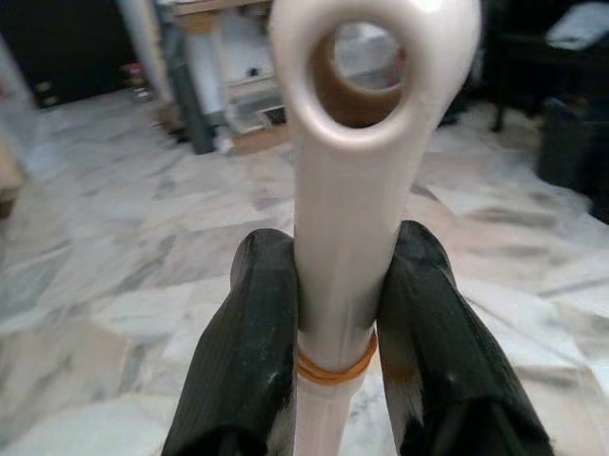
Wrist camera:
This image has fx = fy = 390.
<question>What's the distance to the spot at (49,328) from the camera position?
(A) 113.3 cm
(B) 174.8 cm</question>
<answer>(A) 113.3 cm</answer>
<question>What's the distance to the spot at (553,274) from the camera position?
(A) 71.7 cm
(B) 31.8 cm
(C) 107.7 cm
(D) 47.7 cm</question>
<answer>(C) 107.7 cm</answer>
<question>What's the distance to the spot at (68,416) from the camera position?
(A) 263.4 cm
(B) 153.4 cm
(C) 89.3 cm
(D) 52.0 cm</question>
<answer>(C) 89.3 cm</answer>
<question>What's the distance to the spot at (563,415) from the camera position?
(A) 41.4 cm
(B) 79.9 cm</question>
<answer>(B) 79.9 cm</answer>
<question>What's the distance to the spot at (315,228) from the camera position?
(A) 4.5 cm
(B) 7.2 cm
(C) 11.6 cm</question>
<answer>(B) 7.2 cm</answer>
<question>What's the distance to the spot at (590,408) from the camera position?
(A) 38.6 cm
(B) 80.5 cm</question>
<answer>(B) 80.5 cm</answer>
